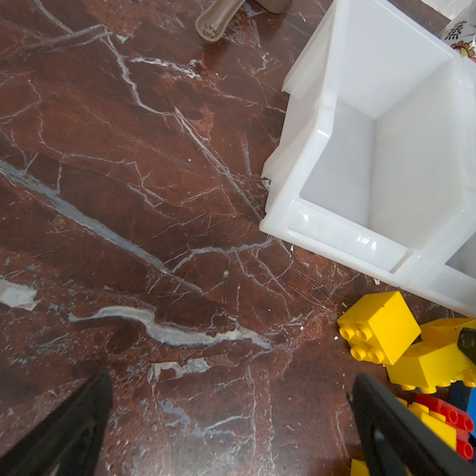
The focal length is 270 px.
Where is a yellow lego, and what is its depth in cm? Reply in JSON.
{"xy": [379, 326], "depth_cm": 18.3}
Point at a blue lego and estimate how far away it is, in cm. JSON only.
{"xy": [474, 400], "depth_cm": 21.8}
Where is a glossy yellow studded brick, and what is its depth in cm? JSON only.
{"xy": [431, 365], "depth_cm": 19.1}
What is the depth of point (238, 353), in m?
0.178
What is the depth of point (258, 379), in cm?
17.8
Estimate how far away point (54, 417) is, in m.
0.072
